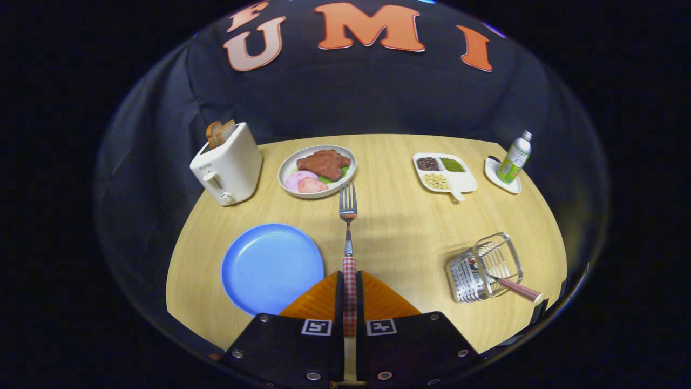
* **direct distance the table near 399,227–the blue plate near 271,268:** 25.9 cm
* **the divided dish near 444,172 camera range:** 40.4 cm
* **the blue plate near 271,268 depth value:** 28.1 cm
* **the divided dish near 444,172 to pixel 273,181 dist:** 45.9 cm
